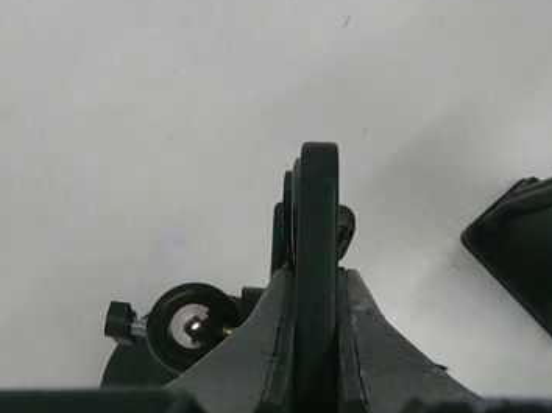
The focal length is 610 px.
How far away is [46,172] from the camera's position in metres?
0.384

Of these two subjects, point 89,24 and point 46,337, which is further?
point 89,24

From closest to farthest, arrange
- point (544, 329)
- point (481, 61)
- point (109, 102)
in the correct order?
point (544, 329) → point (109, 102) → point (481, 61)

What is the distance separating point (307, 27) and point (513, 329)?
254 mm

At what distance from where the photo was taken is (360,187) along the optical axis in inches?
15.67

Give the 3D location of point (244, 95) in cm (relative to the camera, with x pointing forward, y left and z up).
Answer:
(41.8, 2.1, 7.5)

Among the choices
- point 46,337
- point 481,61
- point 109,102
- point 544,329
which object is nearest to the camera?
point 46,337

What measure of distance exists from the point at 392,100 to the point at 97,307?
237 millimetres

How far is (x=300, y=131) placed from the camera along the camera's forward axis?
1.348ft

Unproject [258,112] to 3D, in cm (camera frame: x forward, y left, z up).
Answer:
(41.4, 1.1, 6.3)

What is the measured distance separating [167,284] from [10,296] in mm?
86

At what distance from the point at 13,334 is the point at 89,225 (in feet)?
0.240

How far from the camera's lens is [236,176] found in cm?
39.4

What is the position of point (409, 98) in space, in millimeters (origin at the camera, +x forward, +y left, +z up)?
(429, -95, 76)

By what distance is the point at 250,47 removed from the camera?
0.434 metres

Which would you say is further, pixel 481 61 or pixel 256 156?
pixel 481 61

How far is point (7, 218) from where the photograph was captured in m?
0.370

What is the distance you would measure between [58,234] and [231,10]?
20.0 cm

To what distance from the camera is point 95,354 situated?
34.4 cm

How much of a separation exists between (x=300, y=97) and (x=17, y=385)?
24.5 cm

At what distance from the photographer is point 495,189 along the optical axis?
40.6cm

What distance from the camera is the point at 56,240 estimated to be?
0.368 meters
